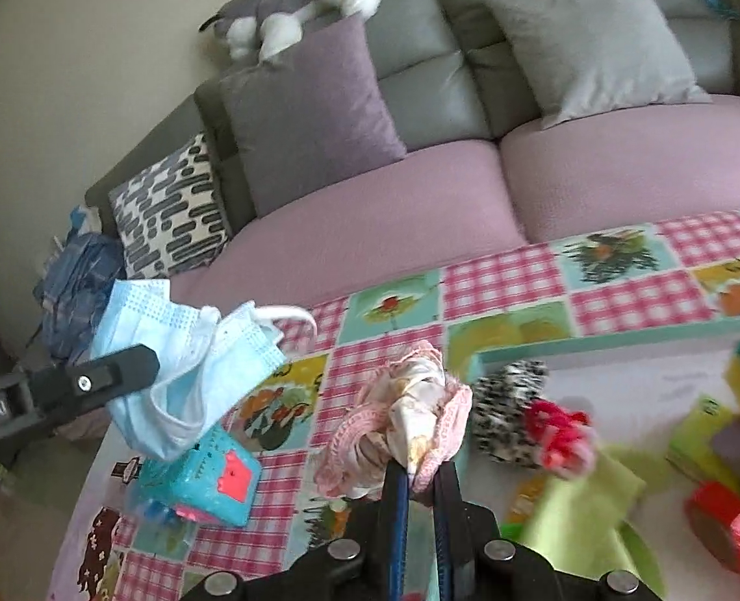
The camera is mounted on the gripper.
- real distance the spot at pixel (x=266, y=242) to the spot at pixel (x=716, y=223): 78 centimeters
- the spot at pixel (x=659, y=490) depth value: 17 centimeters
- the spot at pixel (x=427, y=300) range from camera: 42 centimeters
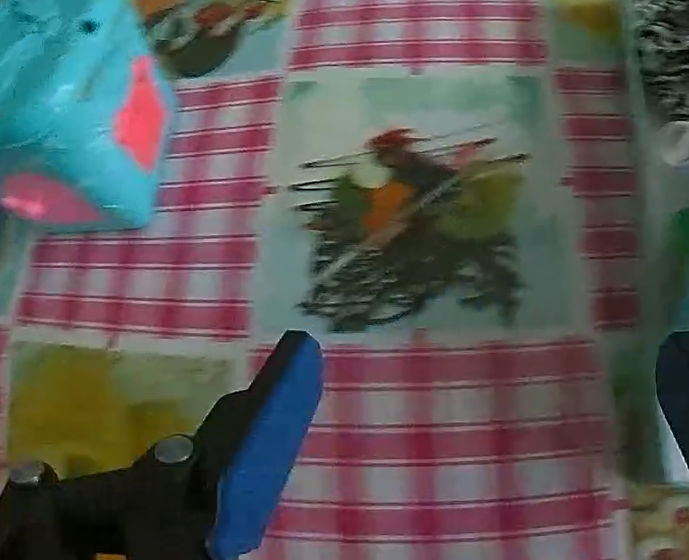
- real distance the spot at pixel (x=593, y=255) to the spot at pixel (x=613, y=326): 3 centimeters
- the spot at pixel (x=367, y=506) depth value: 17 centimeters
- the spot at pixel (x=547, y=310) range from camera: 18 centimeters
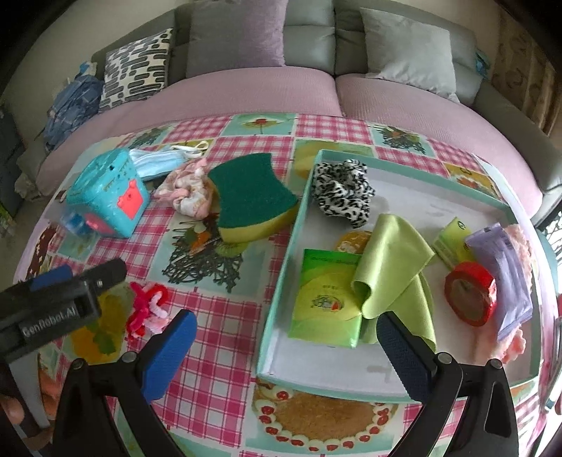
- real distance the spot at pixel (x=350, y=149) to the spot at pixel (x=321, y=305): 24 centimeters
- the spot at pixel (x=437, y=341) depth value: 14 centimeters
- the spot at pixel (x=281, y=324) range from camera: 16 centimeters
